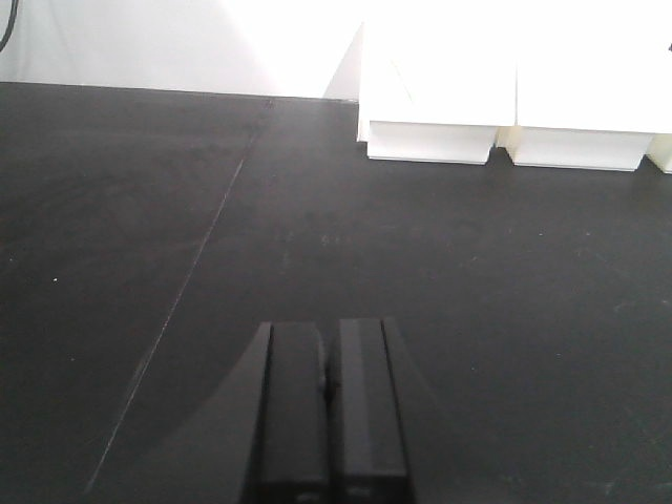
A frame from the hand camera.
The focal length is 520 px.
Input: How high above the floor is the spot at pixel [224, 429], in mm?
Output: 171
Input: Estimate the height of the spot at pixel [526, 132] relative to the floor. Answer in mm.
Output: 44
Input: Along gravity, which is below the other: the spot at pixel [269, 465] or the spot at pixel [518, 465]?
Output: spot at pixel [518, 465]
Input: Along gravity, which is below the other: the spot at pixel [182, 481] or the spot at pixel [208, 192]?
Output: spot at pixel [208, 192]
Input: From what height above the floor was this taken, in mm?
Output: 238
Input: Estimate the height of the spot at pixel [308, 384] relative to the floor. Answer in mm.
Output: 165
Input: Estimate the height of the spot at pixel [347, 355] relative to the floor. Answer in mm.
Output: 166
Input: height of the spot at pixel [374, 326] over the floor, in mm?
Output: 164
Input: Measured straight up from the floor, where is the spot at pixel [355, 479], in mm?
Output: 171
